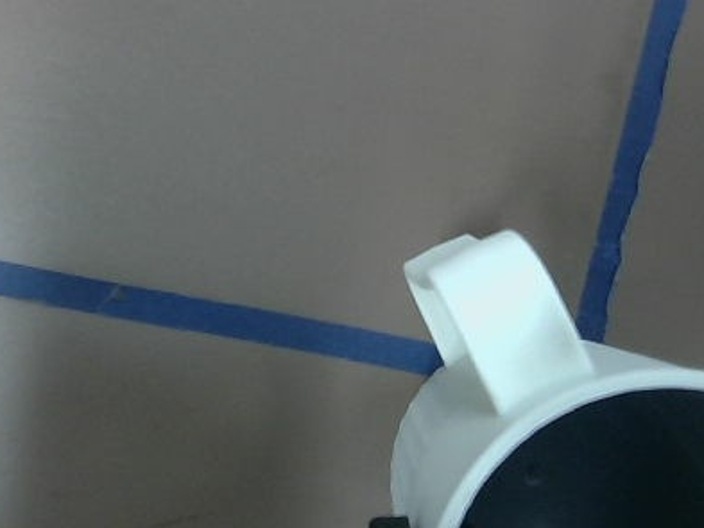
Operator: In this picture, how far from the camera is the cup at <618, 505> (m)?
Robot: Around 0.229 m.
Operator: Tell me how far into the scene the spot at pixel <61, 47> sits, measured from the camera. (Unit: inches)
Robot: 9.2 in, roughly.
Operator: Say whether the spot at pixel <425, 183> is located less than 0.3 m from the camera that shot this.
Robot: yes
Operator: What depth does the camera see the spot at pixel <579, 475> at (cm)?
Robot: That's 23.2 cm.
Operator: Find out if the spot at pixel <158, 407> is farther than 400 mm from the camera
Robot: no
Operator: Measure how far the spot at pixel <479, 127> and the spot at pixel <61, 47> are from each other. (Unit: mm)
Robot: Estimated: 121 mm.
